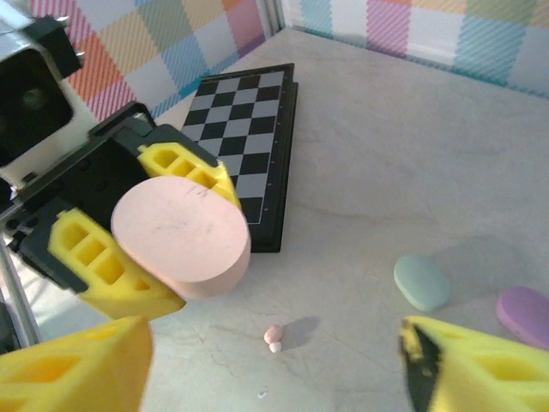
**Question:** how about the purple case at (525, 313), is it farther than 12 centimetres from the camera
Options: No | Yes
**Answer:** Yes

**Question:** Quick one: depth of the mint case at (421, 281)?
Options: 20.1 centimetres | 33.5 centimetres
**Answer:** 33.5 centimetres

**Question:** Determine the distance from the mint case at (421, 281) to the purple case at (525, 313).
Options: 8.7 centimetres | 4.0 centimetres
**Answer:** 8.7 centimetres

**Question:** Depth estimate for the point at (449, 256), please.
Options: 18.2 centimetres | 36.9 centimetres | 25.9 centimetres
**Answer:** 36.9 centimetres

